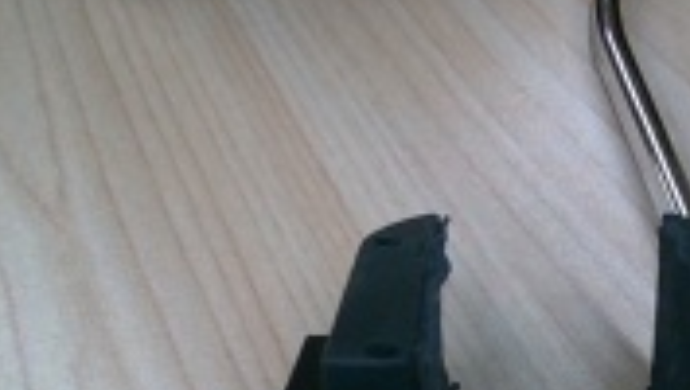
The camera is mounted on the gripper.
Prompt: Do you think the surface at 5,122 or the surface at 684,169 is closer to the camera?
Response: The surface at 684,169.

Prompt: Do you think the surface at 528,33 or the surface at 282,286 is closer to the camera?
Response: The surface at 282,286.

Prompt: Do you think the surface at 341,368 or the surface at 68,282 is closer to the camera?
Response: The surface at 341,368.

Prompt: Give me the depth of the surface at 111,193.
Response: 0.134 m.

Prompt: How much distance lies between the surface at 111,193 and the surface at 684,169, point to point?
Response: 0.086 m.

Prompt: Estimate how far the surface at 341,368 lies from the surface at 68,282 in the physical scene.
Response: 0.070 m.

